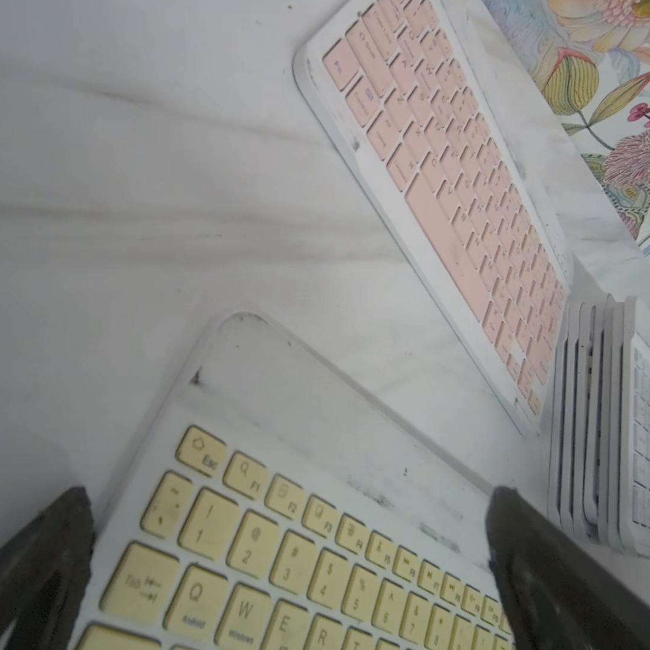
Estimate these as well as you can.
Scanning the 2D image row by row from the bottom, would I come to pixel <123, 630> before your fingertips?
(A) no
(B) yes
(B) yes

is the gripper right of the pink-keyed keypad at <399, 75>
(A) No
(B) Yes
(A) No

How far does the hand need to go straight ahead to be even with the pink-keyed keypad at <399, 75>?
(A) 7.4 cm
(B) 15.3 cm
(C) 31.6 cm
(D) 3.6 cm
(B) 15.3 cm

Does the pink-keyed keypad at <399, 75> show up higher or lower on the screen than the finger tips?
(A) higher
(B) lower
(A) higher

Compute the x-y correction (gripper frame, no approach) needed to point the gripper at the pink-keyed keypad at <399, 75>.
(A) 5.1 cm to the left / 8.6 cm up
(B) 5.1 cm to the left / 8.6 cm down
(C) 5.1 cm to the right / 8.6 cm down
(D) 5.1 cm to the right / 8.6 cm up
(D) 5.1 cm to the right / 8.6 cm up

